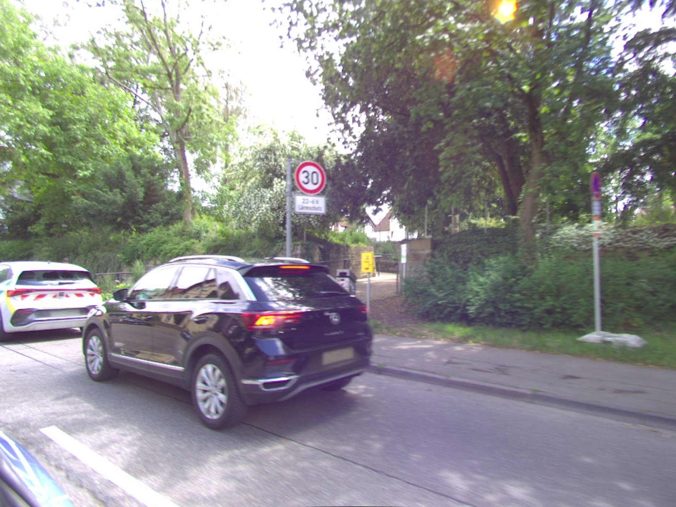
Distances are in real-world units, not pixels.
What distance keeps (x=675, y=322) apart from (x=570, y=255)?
2043 millimetres

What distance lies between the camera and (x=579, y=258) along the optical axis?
826 centimetres

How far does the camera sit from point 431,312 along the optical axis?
8.89m

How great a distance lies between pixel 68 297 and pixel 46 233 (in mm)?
20096

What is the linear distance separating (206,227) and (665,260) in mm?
16605

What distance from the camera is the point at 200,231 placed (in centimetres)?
1835

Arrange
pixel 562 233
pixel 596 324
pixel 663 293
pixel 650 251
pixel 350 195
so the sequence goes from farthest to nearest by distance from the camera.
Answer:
pixel 350 195 → pixel 562 233 → pixel 650 251 → pixel 663 293 → pixel 596 324

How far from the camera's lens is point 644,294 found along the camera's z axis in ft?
24.3

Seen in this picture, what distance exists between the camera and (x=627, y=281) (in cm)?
714

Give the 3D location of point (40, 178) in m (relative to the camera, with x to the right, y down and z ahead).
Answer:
(-16.21, -4.00, 23.91)

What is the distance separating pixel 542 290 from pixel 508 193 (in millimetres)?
6328

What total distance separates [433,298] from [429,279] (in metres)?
1.78

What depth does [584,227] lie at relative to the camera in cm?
989

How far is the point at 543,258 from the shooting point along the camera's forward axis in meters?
7.77

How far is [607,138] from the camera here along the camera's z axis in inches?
243

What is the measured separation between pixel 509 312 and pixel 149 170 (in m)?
19.3

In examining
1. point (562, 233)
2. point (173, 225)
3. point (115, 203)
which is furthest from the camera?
point (173, 225)

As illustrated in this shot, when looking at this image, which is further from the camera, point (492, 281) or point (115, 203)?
point (115, 203)

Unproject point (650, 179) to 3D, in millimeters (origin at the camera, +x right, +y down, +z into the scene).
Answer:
(6211, -1435, 8077)

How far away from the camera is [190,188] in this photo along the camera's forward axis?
19.4 m

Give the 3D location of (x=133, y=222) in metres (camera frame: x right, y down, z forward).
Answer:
(-9.83, -1.47, 20.84)

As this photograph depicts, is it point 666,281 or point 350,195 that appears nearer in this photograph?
point 666,281
